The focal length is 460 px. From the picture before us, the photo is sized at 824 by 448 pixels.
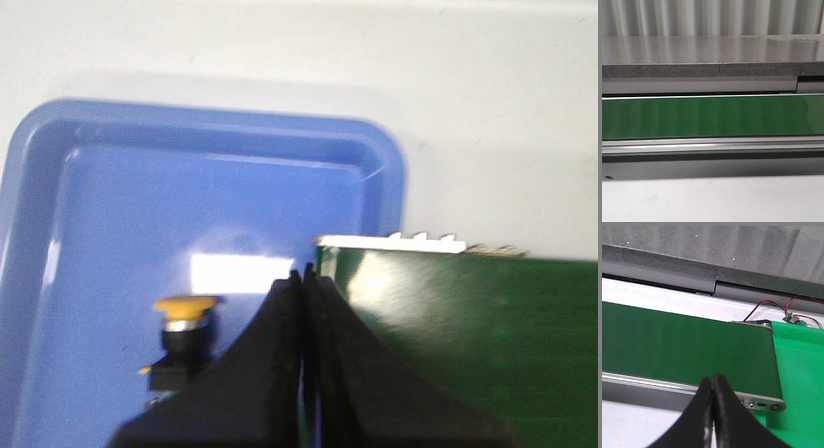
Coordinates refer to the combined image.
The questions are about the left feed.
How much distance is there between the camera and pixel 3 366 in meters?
0.288

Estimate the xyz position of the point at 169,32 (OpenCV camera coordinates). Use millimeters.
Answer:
(-93, -122, 328)

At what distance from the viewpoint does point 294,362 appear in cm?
8.2

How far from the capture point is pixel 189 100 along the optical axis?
0.321 m

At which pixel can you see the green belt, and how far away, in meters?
(467, 317), 0.234 meters

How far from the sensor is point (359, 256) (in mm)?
239

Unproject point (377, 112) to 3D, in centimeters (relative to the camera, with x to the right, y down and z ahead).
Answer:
(5.4, -6.2, 31.5)

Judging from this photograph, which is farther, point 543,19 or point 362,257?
point 543,19

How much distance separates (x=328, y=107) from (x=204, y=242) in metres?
0.126

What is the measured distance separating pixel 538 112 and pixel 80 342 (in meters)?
0.341

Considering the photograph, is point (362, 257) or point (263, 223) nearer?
point (362, 257)

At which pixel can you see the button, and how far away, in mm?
(184,334), 272 mm

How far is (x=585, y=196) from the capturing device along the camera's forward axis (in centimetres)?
29.9

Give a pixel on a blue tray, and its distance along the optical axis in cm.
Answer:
(141, 149), 31.6 cm

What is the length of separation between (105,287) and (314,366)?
0.831 ft

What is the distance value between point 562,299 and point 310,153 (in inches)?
6.45

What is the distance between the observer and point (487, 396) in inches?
9.05

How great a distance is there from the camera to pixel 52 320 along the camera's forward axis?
30.7 cm

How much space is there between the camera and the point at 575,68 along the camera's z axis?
12.29 inches

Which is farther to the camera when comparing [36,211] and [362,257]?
[36,211]
